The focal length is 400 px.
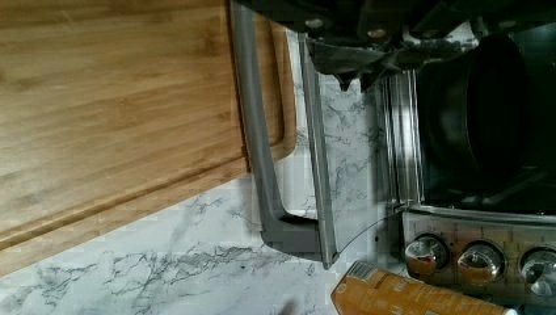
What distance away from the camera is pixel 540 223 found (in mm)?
356

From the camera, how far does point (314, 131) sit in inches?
12.00

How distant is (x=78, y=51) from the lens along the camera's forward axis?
0.259 m

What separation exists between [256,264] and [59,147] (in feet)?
0.630

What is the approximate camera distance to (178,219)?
32.0 centimetres

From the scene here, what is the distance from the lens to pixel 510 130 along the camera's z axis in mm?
477

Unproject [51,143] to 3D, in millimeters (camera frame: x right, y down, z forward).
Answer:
(-143, -6, 250)

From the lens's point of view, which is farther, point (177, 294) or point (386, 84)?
point (386, 84)

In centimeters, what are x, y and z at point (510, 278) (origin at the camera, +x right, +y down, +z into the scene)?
(20.4, 11.3, 36.5)

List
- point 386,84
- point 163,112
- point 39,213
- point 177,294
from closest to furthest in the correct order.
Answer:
point 39,213, point 163,112, point 177,294, point 386,84

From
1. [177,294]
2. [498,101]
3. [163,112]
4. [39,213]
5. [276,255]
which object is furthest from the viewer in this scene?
[498,101]

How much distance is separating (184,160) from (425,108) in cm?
27.6

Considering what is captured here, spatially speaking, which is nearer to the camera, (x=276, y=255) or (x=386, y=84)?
(x=276, y=255)

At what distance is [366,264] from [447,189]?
132mm

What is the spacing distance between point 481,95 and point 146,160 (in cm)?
38.4

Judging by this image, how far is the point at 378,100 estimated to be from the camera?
456mm

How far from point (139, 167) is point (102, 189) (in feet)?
0.091

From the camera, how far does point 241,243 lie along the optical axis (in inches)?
14.05

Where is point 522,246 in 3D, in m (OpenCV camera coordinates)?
(0.213, 0.083, 0.362)

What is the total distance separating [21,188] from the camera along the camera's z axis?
0.789 ft

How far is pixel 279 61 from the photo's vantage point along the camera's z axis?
1.165ft

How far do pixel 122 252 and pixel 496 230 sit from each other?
324 millimetres

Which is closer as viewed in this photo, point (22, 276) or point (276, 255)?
point (22, 276)
